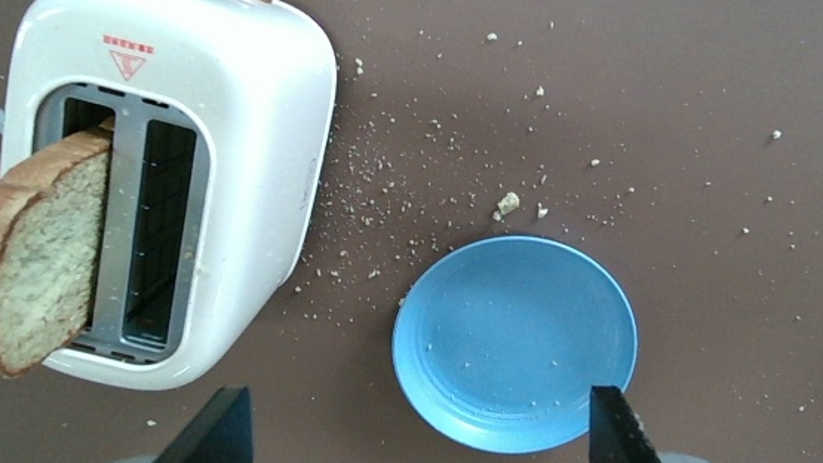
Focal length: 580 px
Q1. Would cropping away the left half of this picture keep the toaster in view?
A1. No.

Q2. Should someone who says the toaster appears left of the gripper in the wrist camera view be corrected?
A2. No.

